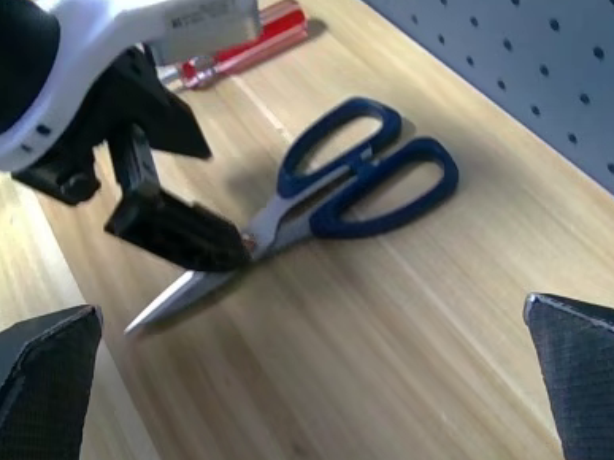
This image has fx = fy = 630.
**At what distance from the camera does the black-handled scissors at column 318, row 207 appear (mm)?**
About 308 mm from the camera.

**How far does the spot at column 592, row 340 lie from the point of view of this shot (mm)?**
Maybe 87 mm.

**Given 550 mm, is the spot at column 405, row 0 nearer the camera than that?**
Yep.

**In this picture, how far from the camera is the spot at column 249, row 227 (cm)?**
Roughly 31 cm.

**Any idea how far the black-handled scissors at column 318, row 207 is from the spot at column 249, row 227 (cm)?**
Around 3 cm, point to point.

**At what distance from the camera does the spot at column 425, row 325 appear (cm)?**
About 26 cm.

